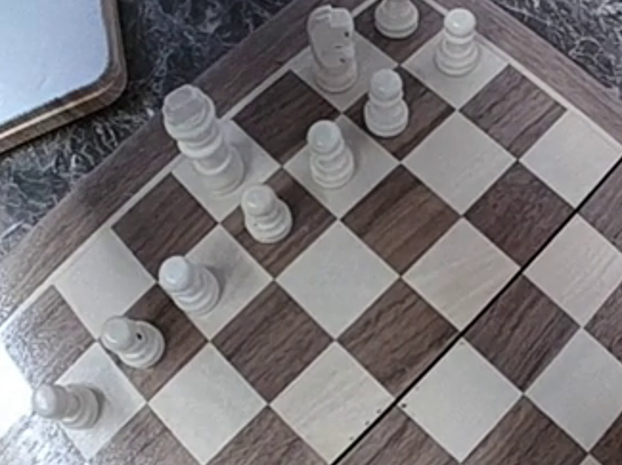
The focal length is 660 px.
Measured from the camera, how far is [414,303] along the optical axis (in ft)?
0.707

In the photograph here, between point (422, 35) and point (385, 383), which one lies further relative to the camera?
point (422, 35)

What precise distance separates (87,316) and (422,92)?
0.149 m

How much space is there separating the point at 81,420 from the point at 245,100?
132 mm

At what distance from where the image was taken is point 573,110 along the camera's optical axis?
0.765 feet

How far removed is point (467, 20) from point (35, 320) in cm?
19.2

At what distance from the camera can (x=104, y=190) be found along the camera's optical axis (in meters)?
0.245

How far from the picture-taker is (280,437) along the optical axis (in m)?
0.206

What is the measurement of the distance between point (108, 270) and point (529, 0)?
21.9 centimetres

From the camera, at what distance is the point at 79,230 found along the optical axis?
9.48 inches

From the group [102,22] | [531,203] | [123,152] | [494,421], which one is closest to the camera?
[494,421]

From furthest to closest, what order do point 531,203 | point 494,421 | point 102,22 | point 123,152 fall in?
1. point 102,22
2. point 123,152
3. point 531,203
4. point 494,421

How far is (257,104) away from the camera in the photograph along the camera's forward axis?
0.250 m

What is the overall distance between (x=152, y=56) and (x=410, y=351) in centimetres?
18.2

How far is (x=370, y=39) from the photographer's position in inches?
10.00

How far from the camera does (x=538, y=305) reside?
21.0cm

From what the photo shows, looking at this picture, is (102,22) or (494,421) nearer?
(494,421)

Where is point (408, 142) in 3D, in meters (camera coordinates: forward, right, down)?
(0.236, 0.035, -0.033)

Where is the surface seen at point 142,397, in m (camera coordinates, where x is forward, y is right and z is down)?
(0.216, -0.058, 0.056)

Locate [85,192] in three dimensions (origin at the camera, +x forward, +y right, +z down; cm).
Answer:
(24.6, -8.8, -1.6)

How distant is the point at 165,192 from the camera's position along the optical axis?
24.1cm

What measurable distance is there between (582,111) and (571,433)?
0.393 feet
